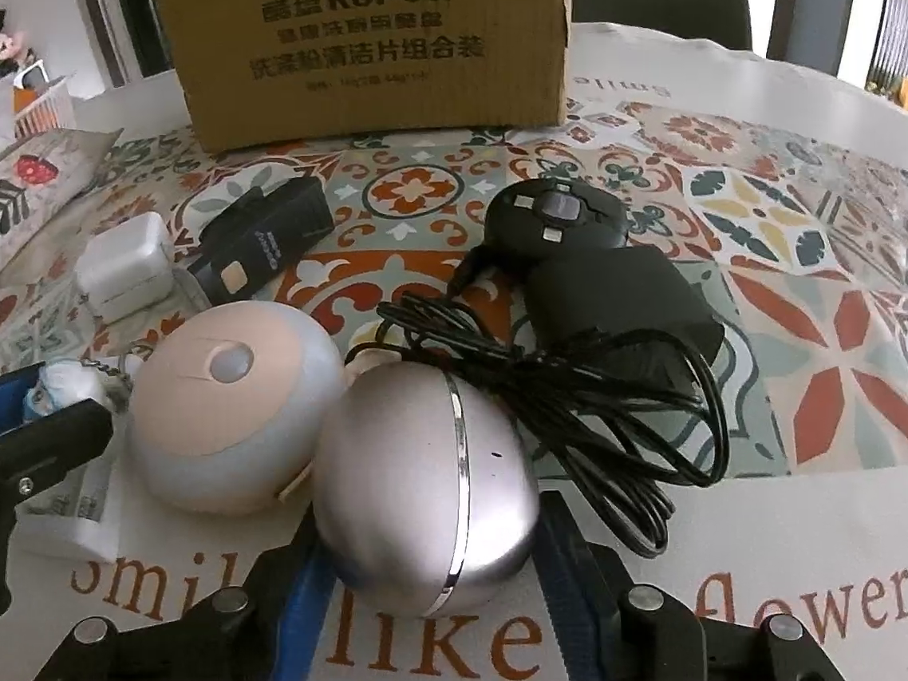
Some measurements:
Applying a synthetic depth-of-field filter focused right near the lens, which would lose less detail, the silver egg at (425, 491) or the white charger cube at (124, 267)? the silver egg
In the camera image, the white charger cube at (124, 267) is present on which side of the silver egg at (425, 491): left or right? left
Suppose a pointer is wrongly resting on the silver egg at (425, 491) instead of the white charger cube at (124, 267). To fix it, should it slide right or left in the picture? left
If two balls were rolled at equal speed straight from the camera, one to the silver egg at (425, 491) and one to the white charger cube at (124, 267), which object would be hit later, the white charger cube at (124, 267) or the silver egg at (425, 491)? the white charger cube
